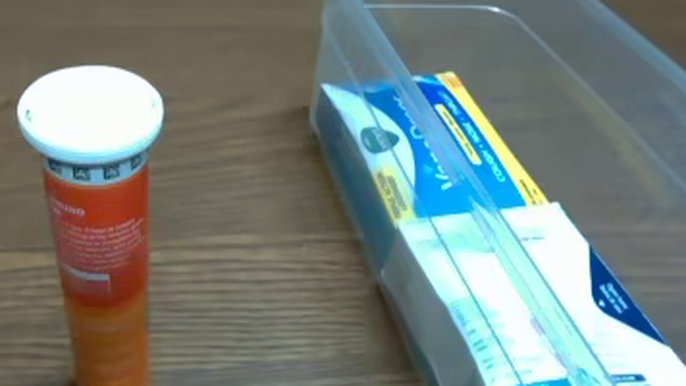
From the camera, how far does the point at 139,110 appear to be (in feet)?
0.478

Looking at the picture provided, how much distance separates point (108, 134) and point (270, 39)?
0.329 metres

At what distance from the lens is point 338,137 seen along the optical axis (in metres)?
0.342

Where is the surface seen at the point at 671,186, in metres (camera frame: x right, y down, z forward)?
(0.147, -0.002, 0.309)

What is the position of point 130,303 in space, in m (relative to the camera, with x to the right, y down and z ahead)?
(-0.063, 0.033, 0.179)

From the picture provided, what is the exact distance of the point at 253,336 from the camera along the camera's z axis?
0.266 metres

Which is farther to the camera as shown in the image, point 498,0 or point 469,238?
point 498,0

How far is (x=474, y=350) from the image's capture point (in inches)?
9.14

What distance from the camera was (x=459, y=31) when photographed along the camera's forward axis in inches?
15.19

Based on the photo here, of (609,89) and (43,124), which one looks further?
(609,89)

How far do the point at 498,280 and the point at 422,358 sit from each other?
0.148ft

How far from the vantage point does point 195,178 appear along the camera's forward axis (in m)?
0.331

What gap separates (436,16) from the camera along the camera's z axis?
37.1 cm

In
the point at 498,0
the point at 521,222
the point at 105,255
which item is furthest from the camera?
the point at 498,0

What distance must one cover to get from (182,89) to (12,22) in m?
0.139

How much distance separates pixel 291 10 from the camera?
491 millimetres

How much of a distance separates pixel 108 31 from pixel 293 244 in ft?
0.738

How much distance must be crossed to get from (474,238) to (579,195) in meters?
0.119

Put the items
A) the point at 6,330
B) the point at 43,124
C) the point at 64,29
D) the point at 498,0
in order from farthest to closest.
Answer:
the point at 64,29 > the point at 498,0 > the point at 6,330 > the point at 43,124

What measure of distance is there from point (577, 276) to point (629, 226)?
8.4 centimetres

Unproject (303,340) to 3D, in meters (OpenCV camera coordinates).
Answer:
(-0.018, 0.064, 0.271)

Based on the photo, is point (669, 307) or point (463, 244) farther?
point (669, 307)

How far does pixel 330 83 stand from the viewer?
351 mm
